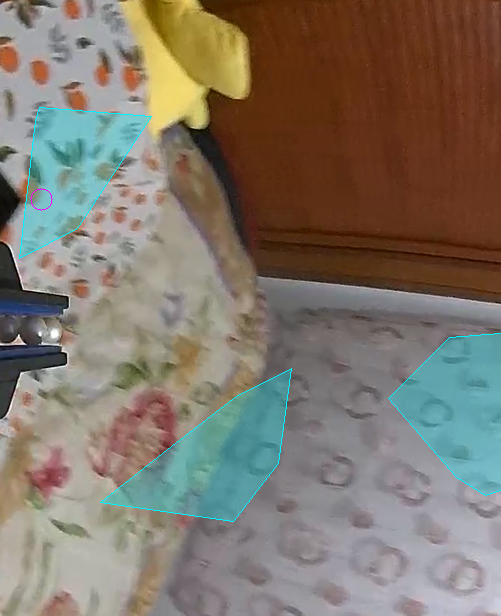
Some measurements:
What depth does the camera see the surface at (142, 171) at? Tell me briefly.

About 0.62m.

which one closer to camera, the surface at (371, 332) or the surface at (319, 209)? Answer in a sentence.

Pretty sure it's the surface at (319, 209).

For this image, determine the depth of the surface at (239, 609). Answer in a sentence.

I'd say 1.65m.

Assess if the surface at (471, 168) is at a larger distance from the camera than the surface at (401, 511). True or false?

false

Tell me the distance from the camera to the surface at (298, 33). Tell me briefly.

Close to 0.80m.

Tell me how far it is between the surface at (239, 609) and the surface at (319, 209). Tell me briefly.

Around 1.52m, point to point.

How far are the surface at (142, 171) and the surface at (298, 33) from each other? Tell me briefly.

Around 0.45m.

